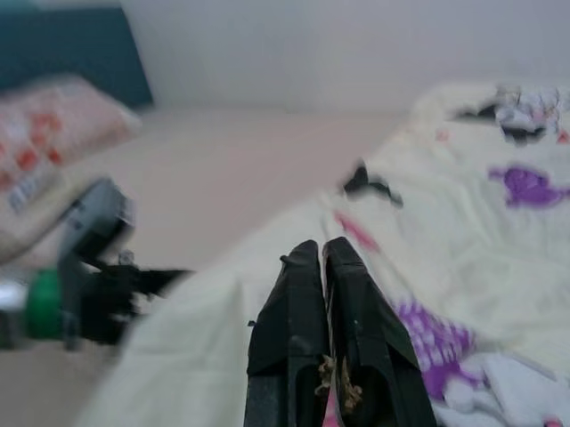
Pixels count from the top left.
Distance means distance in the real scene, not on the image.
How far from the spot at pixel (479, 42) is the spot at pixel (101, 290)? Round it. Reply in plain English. ~0.94m
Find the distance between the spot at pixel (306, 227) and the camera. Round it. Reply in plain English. I'd estimate 0.45m.
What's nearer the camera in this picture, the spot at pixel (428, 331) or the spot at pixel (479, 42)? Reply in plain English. The spot at pixel (428, 331) is in front.
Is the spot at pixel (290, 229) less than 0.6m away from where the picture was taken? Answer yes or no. yes
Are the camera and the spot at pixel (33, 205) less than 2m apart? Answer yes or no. yes
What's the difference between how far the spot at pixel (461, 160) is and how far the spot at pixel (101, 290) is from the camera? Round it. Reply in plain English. It's 0.29m deeper.
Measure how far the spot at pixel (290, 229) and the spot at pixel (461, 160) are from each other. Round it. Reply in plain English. About 0.30m apart.
